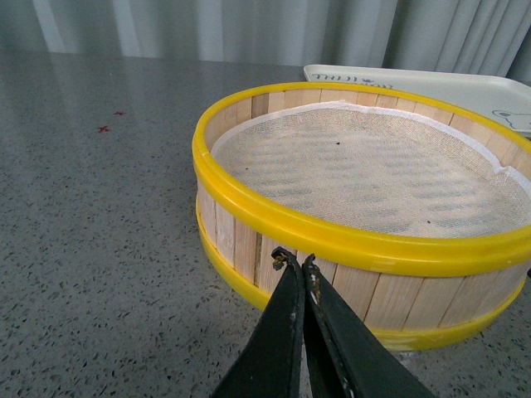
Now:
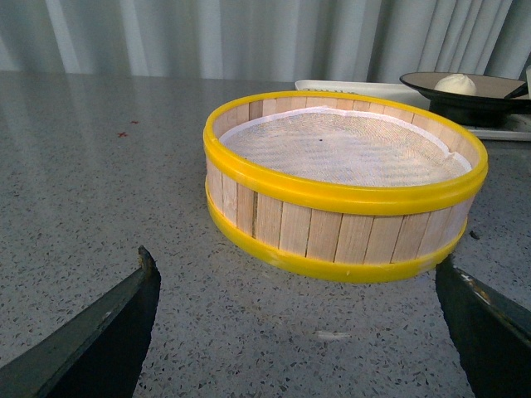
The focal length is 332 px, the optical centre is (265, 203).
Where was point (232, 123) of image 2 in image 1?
[231, 122]
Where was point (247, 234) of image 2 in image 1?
[247, 279]
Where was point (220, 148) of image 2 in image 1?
[212, 166]
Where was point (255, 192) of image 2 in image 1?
[259, 233]
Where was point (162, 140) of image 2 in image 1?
[149, 137]
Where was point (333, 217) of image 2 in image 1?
[368, 276]
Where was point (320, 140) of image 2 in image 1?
[337, 143]
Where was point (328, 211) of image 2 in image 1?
[361, 269]
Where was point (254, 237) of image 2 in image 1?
[256, 285]
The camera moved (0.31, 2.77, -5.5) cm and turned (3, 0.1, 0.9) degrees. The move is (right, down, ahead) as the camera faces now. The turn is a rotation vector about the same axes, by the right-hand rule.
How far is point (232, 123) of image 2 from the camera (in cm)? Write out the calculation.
In image 1: (231, 122)
Lens distortion: small
With the camera's turn undone = (231, 122) rotated by (-3, -0.1, -0.9) degrees = (230, 141)
Parallax in y = 141 - 123 = 18 px
Pixels from centre = 141 - 203 = -62 px
Depth = (focal length * move down - pixels from centre * move ahead) / parallax = (332 * 2.77 - (-62) * (-5.5)) / 18 = (919.64 - 341) / 18 = 578.64 / 18 = 32.1 cm
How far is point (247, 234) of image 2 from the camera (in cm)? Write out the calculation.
In image 1: (247, 279)
Lens distortion: small
With the camera's turn undone = (247, 279) rotated by (-3, -0.1, -0.9) degrees = (248, 298)
Parallax in y = 298 - 234 = 64 px
Pixels from centre = 298 - 203 = 95 px
Depth = (focal length * move down - pixels from centre * move ahead) / parallax = (332 * 2.77 - 95 * (-5.5)) / 64 = (919.64 - (-522.5)) / 64 = 1442.14 / 64 = 22.5 cm
